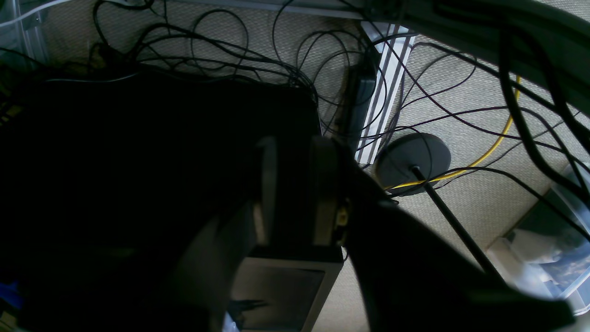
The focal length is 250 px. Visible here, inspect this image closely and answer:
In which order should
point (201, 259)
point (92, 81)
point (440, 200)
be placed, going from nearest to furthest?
1. point (201, 259)
2. point (92, 81)
3. point (440, 200)

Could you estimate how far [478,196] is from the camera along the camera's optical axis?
93.6 centimetres

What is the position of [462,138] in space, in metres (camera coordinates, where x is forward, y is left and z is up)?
(0.768, -0.501, 0.093)

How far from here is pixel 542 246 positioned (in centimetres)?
99.8

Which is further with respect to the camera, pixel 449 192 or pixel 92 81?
pixel 449 192

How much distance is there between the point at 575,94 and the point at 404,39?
1.336 feet

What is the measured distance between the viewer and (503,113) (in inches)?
28.27

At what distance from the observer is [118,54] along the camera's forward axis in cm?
59.5

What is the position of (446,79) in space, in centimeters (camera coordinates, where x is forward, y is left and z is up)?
(66.0, -38.8, 23.7)

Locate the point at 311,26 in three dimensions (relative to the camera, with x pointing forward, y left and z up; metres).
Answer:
(0.570, -0.026, 0.325)

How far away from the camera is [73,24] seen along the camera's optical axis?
0.563m

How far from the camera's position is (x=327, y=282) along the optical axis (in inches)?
10.24

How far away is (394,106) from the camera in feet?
2.210

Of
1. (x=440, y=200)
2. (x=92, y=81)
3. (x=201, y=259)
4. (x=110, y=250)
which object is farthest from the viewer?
(x=440, y=200)

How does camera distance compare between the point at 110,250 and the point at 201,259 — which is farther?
the point at 110,250

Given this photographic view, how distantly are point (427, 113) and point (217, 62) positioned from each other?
1.923 feet

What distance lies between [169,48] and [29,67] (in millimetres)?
315

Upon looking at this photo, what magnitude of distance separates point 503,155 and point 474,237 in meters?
0.437

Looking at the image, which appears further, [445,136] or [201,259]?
[445,136]

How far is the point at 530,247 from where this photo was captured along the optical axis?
1025 millimetres

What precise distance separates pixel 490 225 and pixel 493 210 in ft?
0.275

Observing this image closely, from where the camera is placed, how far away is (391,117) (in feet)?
2.249

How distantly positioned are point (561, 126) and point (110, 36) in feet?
4.065
